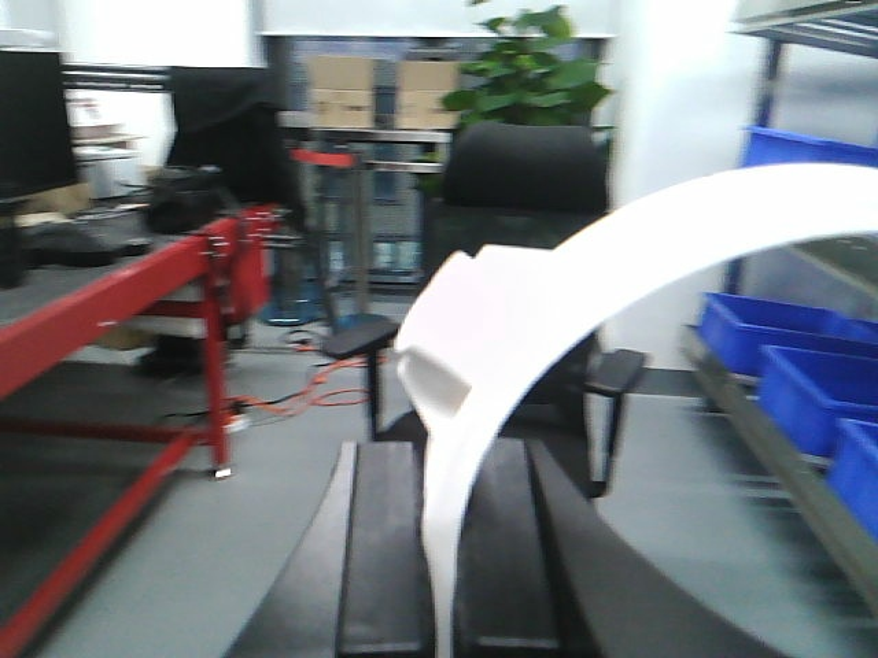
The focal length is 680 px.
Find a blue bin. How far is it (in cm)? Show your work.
Pixel: (852, 476)
Edge pixels: (852, 420), (852, 514)
Span in the image = 514 − 420 = 94 px
Actual span ≈ 19.9 cm
Depth = focal length × actual span ÷ span in the image = 680 × 19.9 ÷ 94 = 144.0 cm
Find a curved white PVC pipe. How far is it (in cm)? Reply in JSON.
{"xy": [498, 314], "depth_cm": 10.8}
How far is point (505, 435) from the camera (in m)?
1.559
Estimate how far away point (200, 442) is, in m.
2.206
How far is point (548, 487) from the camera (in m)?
0.090
